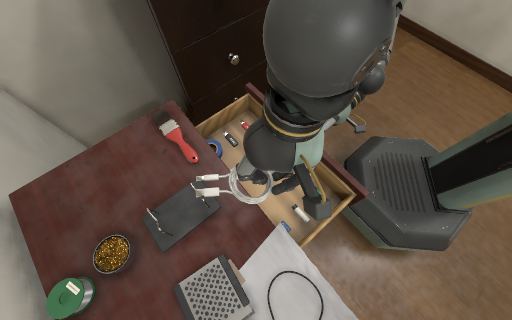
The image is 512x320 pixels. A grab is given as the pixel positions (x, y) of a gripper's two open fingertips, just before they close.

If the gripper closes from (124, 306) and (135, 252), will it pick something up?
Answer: No

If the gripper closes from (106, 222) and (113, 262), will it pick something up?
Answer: No

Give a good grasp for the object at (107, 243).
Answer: [[109, 280], [124, 230]]

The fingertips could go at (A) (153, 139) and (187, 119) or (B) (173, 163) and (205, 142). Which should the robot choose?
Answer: A

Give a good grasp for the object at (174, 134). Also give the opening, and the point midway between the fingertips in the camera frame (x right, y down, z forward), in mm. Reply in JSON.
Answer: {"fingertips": [[152, 131], [188, 133]], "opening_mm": 82, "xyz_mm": [-193, -61, 491]}

